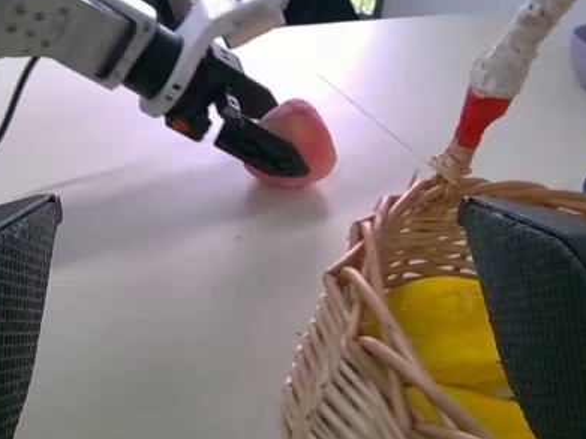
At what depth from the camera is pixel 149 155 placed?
46.9 cm

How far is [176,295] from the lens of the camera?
347mm

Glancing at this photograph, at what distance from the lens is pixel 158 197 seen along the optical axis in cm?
42.4

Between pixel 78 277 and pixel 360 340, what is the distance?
0.211 meters

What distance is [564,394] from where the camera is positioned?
0.080 m

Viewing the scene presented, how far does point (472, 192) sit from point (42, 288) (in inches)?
9.38

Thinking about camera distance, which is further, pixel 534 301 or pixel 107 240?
pixel 107 240

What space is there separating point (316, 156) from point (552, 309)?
1.142ft

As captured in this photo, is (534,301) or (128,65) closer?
(534,301)

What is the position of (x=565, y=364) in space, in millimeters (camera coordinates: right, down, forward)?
(33, 18, 79)

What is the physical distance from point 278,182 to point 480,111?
0.679ft

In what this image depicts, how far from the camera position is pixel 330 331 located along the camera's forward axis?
227 mm

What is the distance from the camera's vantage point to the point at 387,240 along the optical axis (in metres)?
0.273

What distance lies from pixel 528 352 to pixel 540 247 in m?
0.016

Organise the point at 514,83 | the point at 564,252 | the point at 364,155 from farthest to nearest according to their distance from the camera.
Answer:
the point at 364,155
the point at 514,83
the point at 564,252

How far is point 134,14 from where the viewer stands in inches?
13.22

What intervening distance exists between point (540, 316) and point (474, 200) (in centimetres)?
2.6

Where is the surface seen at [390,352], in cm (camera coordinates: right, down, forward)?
(2.9, 4.0, 18.8)

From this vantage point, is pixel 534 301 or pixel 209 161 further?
pixel 209 161

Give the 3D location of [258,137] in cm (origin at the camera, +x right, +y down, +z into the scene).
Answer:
(-2.4, -5.6, 39.6)

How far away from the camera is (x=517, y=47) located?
0.774 feet

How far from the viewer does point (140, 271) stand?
1.179ft

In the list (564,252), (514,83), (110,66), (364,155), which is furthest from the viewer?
(364,155)
